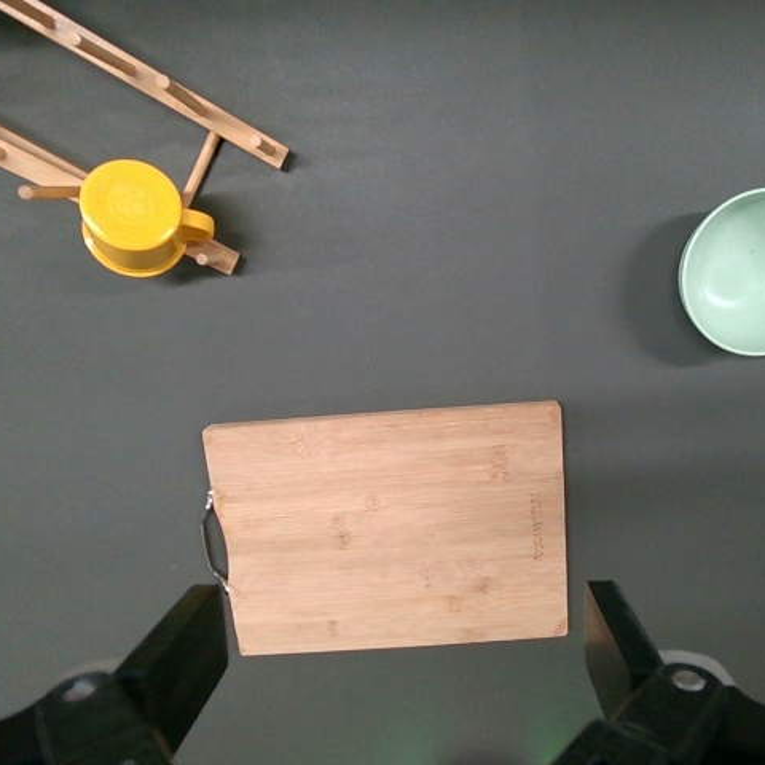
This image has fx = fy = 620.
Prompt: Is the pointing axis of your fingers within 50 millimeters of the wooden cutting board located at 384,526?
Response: no

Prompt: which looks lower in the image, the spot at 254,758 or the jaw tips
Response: the spot at 254,758

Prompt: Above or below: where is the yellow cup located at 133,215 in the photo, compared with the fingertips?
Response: above

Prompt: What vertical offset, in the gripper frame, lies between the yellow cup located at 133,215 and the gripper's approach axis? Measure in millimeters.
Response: 162 millimeters up

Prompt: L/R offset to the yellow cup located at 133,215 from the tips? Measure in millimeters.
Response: 215 millimeters left

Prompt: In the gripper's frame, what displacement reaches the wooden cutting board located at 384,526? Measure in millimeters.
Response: 49 millimeters left, 106 millimeters down, 416 millimeters forward

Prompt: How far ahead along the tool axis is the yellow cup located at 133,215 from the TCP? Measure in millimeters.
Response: 292 millimeters

